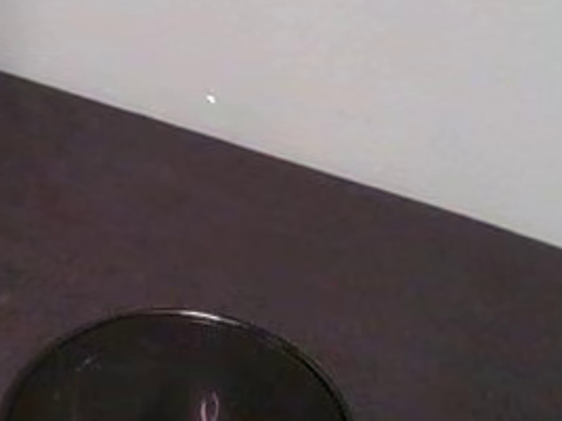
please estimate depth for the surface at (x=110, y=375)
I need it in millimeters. 182 mm.
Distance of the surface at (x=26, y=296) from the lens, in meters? 0.276 m.
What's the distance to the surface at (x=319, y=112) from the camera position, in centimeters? 35.2 cm.
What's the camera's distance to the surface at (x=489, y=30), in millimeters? 307 mm.
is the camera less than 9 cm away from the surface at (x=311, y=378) Nope.
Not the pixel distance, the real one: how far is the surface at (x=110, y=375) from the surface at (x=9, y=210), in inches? 6.2 in.
